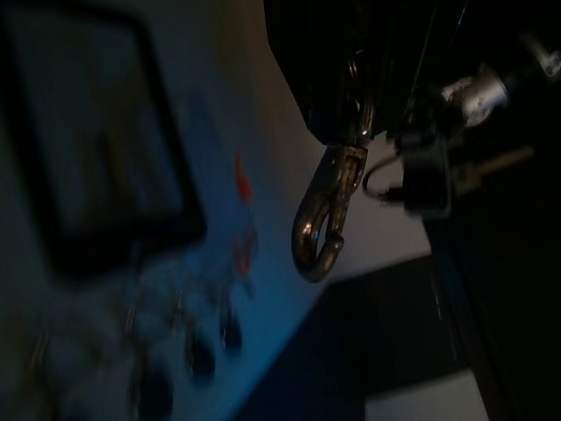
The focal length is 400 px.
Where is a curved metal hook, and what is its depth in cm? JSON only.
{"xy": [339, 172], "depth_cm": 9.6}
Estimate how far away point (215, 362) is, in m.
0.214
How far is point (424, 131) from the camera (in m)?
0.397
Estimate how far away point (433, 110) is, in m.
0.395
